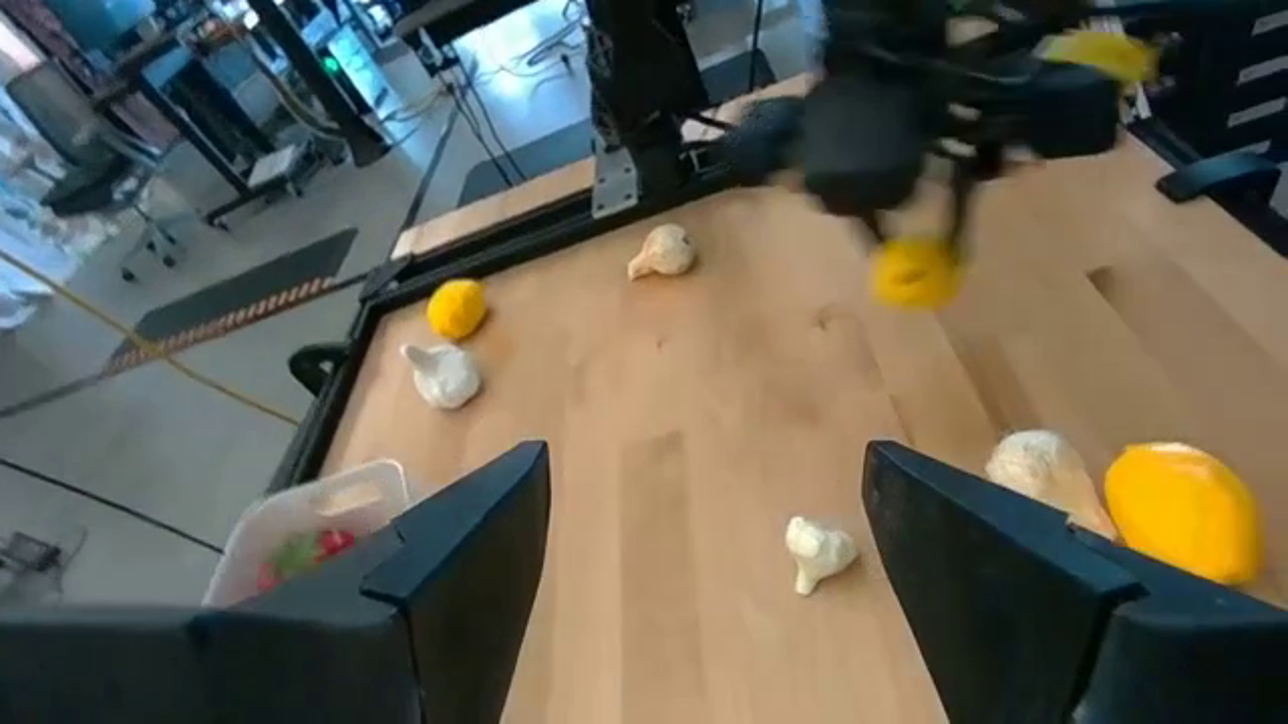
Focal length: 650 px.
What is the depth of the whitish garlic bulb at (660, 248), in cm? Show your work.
Real size ≈ 4.2 cm
Edge pixels: (658, 226), (663, 274)
Apparent size = √((663 − 658)² + (274 − 226)²) = 48 px
Depth = focal length × real size / apparent size = 650 × 4.2 / 48 = 56.9 cm
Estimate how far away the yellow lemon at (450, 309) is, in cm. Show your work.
Real size ≈ 5.5 cm
Edge pixels: (427, 309), (486, 309)
Apparent size = 486 − 427 = 59 px
Depth = focal length × real size / apparent size = 650 × 5.5 / 59 = 60.6 cm
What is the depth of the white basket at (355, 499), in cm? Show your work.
Real size ≈ 14.0 cm
Edge pixels: (215, 570), (402, 471)
Apparent size = √((402 − 215)² + (570 − 471)²) = 212 px
Depth = focal length × real size / apparent size = 650 × 14.0 / 212 = 42.9 cm
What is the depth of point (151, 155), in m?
4.306
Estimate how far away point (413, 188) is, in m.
3.498
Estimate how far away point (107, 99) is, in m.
3.852
